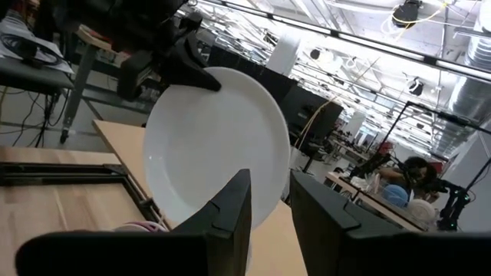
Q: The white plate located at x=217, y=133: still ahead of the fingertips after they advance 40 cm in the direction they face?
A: nope
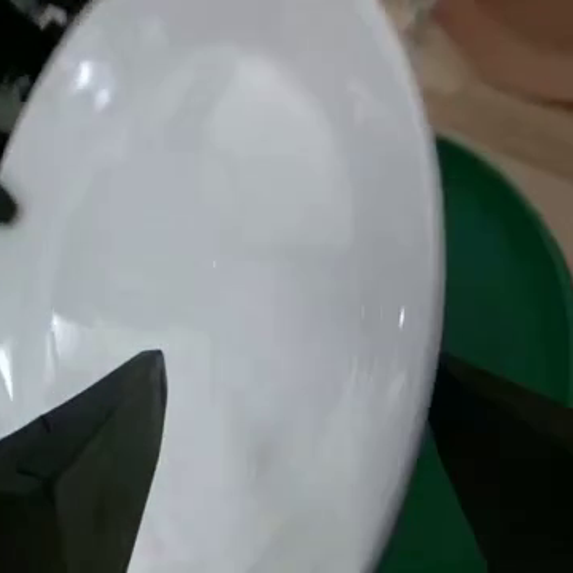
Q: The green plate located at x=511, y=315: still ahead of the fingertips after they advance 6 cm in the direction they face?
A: yep
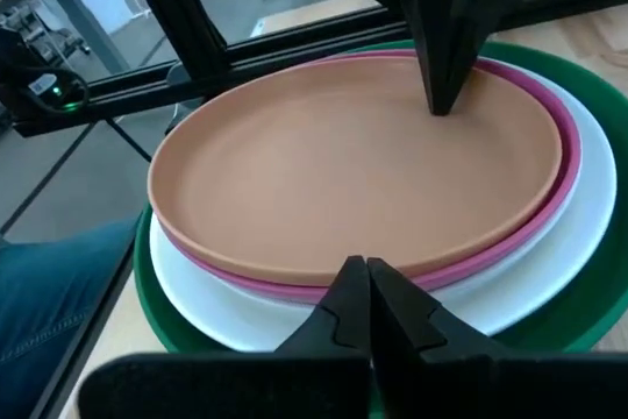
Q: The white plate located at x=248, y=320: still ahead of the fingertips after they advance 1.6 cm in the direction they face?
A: yep
